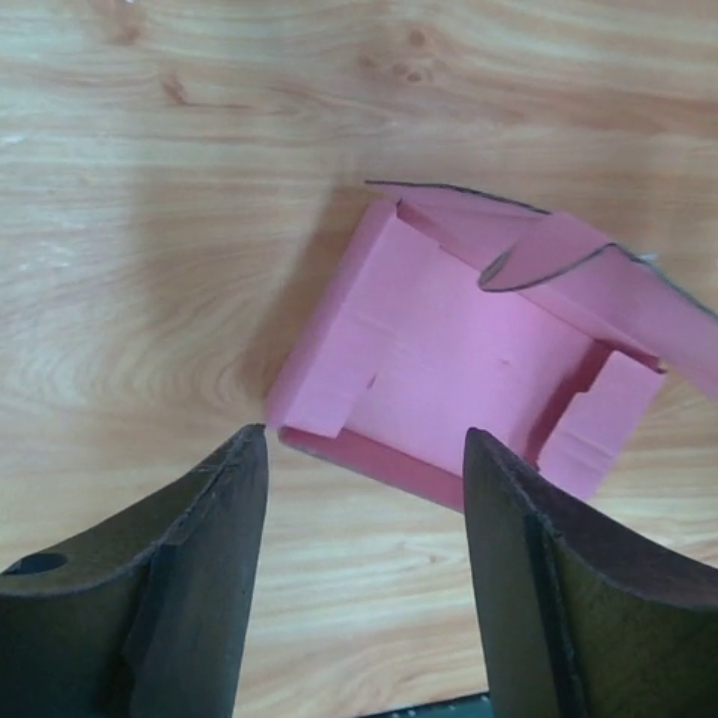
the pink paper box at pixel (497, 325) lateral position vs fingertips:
Right by 2 inches
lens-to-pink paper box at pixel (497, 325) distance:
10 inches
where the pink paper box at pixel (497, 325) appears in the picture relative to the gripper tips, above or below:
Above
